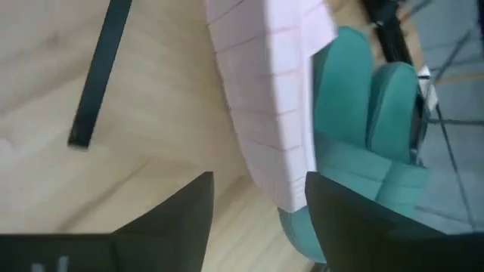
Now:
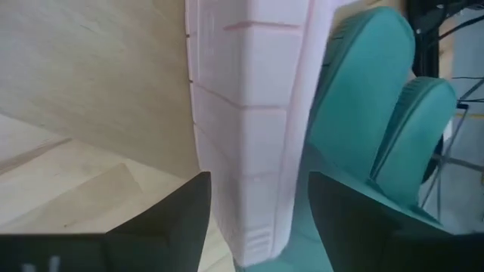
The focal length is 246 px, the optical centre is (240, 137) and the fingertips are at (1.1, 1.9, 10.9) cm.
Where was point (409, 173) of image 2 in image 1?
[396, 137]
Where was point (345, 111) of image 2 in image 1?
[333, 104]
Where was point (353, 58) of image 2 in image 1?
[330, 66]
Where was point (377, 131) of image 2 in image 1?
[361, 113]
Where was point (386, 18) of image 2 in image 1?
[344, 35]
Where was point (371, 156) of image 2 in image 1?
[362, 129]
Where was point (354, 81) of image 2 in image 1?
[335, 82]
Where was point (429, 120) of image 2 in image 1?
[400, 95]
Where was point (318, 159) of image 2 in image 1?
[324, 139]
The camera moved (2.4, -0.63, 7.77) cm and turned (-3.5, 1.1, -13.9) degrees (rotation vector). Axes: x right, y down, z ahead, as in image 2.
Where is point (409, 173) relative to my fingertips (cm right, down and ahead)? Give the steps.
Match in image 1: (396, 137)
Lens distortion: small
With the camera's turn undone = (396, 137) rotated by (3.5, -1.1, 13.9) degrees = (386, 159)
Shift in x = 386 - 409 = -23 px
Pixels from centre = 386 - 240 = 146 px
Depth = (focal length × move right - pixels from centre × move ahead) / shift = (246 × 2.4 - 146 × 7.77) / (-23) = (590.4 - 1134.42) / (-23) = -544.02 / (-23) = 23.7 cm
Right of the camera ≈ 16.5 cm
Down from the camera ≈ 3.5 cm
Offset = (right, down, depth) - fingertips = (16.5, 3.5, 23.7) - (1.1, 1.9, 10.9) = (15.4, 1.6, 12.8) cm
Is that point where the fingertips would close? no
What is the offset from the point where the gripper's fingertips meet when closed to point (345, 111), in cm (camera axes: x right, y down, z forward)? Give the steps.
Match in image 1: (333, 104)
Lens distortion: small, but there's too little parallax to triangulate reliably
Depth ≈ 17.6 cm
Right of the camera = (x - centre x) × depth / focal length = (345 - 240) × 17.6 / 246 = 7.5 cm
Down from the camera = (y - centre y) × depth / focal length = (111 - 137) × 17.6 / 246 = -1.9 cm
Offset = (right, down, depth) - fingertips = (7.5, -1.9, 17.6) - (1.1, 1.9, 10.9) = (6.4, -3.8, 6.7) cm
Is that point where the fingertips would close? no
